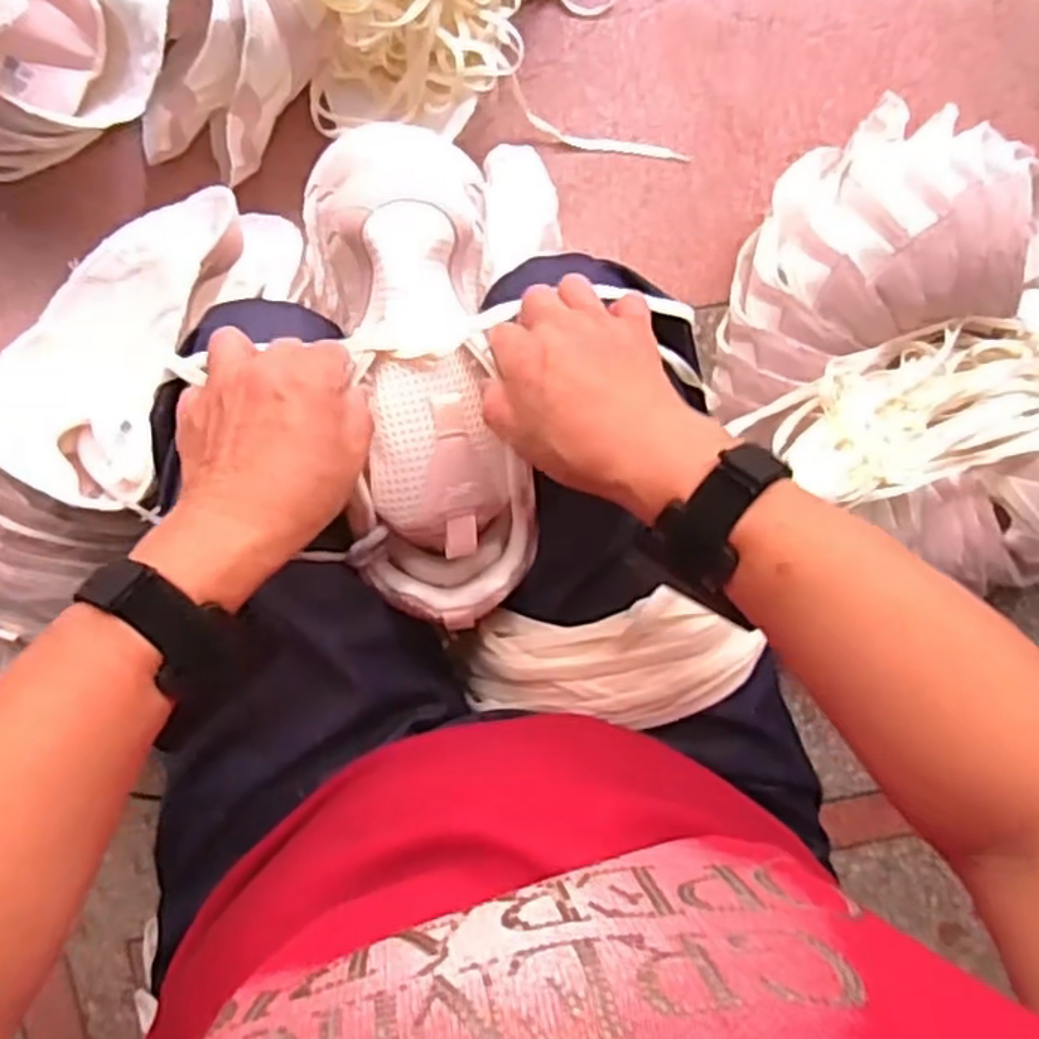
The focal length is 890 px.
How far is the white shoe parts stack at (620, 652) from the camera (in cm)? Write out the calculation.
Edge pixels: (468, 684), (766, 642)
Actual size ≈ 16.2 cm
Size in pixels = √((766 − 468)² + (684 − 642)²) = 301 px
Depth = focal length × actual size / size in pixels = 890 × 16.2 / 301 = 47.9 cm
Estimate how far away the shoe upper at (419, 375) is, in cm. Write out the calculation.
Edge pixels: (372, 125), (457, 629)
Actual size ≈ 27.0 cm
Size in pixels = √((457 − 372)² + (629 − 125)²) = 511 px
Depth = focal length × actual size / size in pixels = 890 × 27.0 / 511 = 47.0 cm
